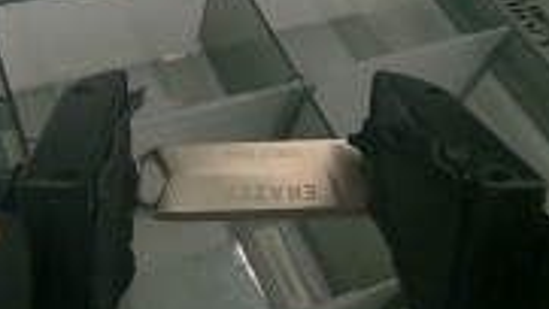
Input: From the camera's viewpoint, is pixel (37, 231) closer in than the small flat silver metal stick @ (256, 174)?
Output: Yes.
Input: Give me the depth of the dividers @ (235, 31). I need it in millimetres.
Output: Approximately 176 mm.
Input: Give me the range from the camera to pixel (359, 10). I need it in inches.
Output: Approximately 8.7 in.
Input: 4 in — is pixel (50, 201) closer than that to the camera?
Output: Yes.
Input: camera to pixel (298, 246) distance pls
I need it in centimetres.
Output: Approximately 17.6 cm.
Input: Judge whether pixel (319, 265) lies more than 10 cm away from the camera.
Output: Yes.
